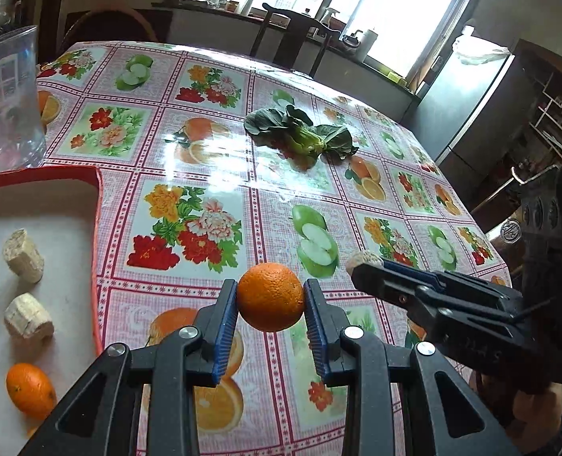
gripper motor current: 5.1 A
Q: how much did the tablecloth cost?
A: Can't tell the tablecloth's price from a photo.
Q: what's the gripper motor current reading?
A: 5.1 A
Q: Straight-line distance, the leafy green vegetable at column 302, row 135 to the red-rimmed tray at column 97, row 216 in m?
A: 0.266
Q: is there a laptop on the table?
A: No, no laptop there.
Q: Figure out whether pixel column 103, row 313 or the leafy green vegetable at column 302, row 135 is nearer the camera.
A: pixel column 103, row 313
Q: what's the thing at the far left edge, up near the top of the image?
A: It's a clear, see-through container.
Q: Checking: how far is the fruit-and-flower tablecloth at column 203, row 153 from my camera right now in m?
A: 0.259
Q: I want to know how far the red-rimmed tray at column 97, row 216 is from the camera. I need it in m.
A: 0.135
